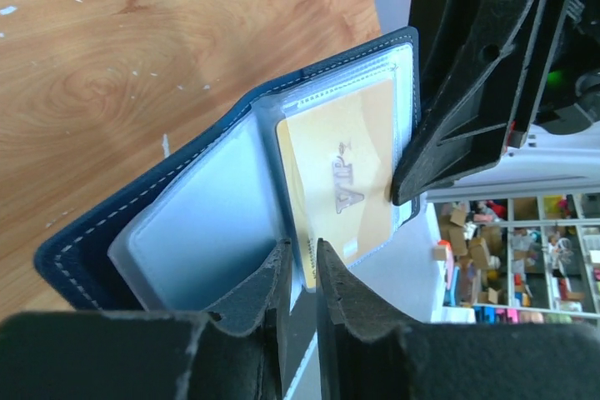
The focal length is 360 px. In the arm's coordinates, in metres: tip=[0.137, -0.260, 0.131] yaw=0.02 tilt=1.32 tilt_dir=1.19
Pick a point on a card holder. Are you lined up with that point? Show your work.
Card holder: pixel (76, 267)
Going straight down, the gripper lands at: (131, 253)
Offset right in the image ≈ -0.079 m
Offset up in the image ≈ -0.011 m
Image right, in the arm's axes = (cos(yaw), sin(yaw)) = (cos(0.02), sin(0.02)) = (1.000, 0.020)
Image up, in the arm's axes = (-sin(yaw), cos(yaw)) = (-0.020, 1.000)
Move = offset right × image right + offset up × image up = -0.079 × (1.000, 0.020) + (-0.011) × (-0.020, 1.000) = (-0.079, -0.013) m
New position = tip + move = (0.137, -0.260) + (-0.079, -0.013) = (0.058, -0.273) m
Length of the move = √((-0.079)² + (-0.013)²) = 0.080 m
Lined up (within 0.02 m)? 0.080 ≥ 0.02, so no
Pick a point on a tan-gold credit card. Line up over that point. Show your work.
Tan-gold credit card: pixel (336, 137)
Going straight down, the gripper lands at: (131, 253)
Offset right in the image ≈ -0.010 m (as if seen from straight overhead; perspective puts the point's pixel right of the landing spot)
Offset up in the image ≈ 0.039 m
Image right, in the arm's axes = (cos(yaw), sin(yaw)) = (cos(0.02), sin(0.02)) = (1.000, 0.020)
Image up, in the arm's axes = (-sin(yaw), cos(yaw)) = (-0.020, 1.000)
Move = offset right × image right + offset up × image up = -0.010 × (1.000, 0.020) + 0.039 × (-0.020, 1.000) = (-0.011, 0.039) m
New position = tip + move = (0.137, -0.260) + (-0.011, 0.039) = (0.126, -0.221) m
Length of the move = √((-0.011)² + 0.039²) = 0.041 m
Already lined up (within 0.02 m)? 0.041 ≥ 0.02, so no
